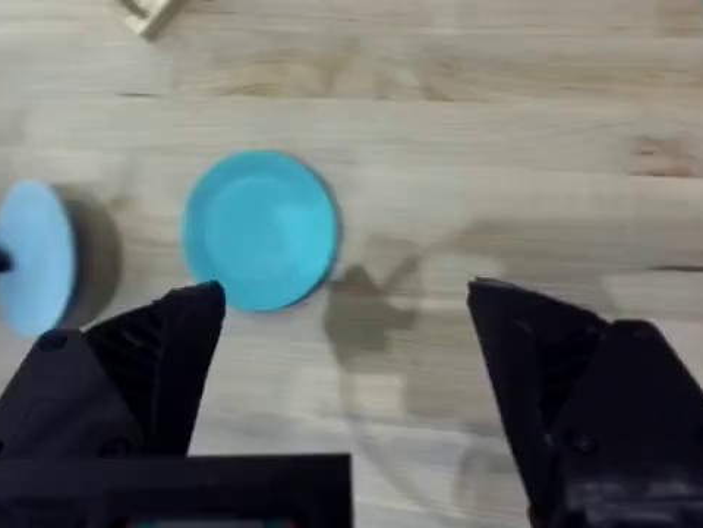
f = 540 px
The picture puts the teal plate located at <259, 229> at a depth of 38.2 cm.
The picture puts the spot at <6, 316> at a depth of 41.2 cm.
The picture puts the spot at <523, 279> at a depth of 35.9 cm.
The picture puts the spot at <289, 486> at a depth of 9.6 cm.
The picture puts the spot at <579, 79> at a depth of 35.6 cm.
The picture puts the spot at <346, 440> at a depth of 37.7 cm.
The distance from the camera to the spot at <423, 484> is 36.8 cm.
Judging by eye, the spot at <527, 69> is 36.1 cm from the camera.
